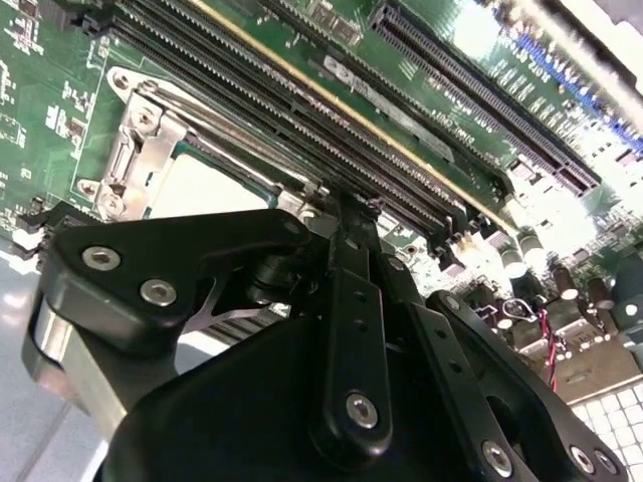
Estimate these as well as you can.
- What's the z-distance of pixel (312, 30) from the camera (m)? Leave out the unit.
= 0.117
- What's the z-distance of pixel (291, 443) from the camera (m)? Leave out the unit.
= 0.060
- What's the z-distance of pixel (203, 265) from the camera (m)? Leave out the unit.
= 0.085
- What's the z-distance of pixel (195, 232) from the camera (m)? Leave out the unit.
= 0.091
